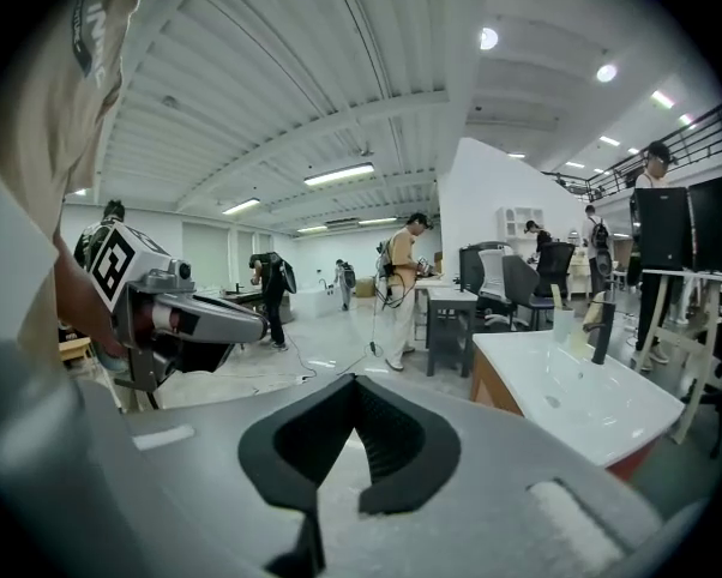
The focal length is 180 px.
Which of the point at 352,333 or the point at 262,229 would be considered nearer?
the point at 352,333

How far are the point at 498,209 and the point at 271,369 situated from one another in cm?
438.7

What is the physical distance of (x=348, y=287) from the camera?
4.03 meters

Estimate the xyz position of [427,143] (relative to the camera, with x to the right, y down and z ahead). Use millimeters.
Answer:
(944, -2039, 2065)

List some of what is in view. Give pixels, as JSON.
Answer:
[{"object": "sink", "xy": [576, 396]}]

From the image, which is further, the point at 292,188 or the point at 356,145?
the point at 292,188

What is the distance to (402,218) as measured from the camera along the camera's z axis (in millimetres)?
4434

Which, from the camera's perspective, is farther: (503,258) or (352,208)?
(352,208)

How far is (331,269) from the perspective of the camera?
186.70 inches

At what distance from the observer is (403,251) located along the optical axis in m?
1.72

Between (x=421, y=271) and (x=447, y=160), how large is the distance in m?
1.82

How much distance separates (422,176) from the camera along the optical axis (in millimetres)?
2940

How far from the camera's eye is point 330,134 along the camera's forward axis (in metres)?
1.89

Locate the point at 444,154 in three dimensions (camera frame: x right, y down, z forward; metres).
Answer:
(1.191, -1.909, 2.102)

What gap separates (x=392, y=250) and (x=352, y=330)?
65.24 inches

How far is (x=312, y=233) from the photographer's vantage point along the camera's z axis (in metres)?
4.76

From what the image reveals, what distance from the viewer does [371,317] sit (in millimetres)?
3591

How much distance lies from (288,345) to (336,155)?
291.2cm
